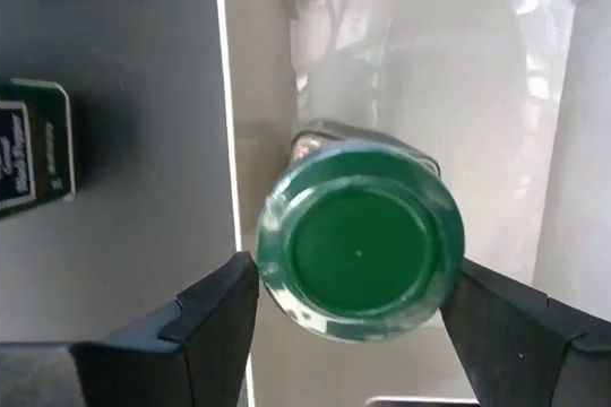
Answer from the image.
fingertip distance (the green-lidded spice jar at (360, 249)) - 28 millimeters
